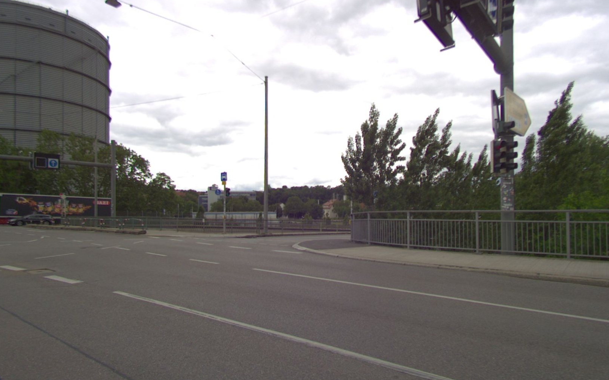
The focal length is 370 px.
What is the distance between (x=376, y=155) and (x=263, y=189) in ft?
42.6

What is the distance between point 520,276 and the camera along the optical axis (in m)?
8.33

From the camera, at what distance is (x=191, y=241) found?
20090 millimetres

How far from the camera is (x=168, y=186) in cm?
6801

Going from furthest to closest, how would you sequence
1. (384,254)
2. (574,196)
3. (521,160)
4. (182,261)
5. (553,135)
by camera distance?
(521,160), (553,135), (574,196), (384,254), (182,261)

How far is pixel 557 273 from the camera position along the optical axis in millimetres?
8283

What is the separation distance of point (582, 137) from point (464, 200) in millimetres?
8188

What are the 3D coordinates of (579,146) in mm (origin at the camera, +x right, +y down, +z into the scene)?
(14063, -2144, 19734)

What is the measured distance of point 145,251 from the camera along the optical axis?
14.6 metres

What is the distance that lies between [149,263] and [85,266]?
1.67 metres

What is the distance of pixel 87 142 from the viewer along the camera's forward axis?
60.8 metres

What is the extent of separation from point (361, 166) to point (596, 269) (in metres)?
9.56

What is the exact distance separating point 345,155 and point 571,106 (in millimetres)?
12625

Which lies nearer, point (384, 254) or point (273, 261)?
point (273, 261)

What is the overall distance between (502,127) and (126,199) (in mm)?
61784

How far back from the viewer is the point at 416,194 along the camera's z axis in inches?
828

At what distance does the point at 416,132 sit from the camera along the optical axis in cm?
2162

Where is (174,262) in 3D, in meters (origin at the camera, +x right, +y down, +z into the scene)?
(-3.87, 2.09, 10.98)

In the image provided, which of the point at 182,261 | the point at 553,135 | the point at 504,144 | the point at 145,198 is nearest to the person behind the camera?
the point at 504,144

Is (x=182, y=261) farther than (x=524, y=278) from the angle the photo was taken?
Yes

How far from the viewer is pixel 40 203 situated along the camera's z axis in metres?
47.6

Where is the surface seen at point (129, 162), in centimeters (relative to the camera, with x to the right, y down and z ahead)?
(-3016, -467, 6398)

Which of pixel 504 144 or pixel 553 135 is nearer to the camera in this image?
pixel 504 144
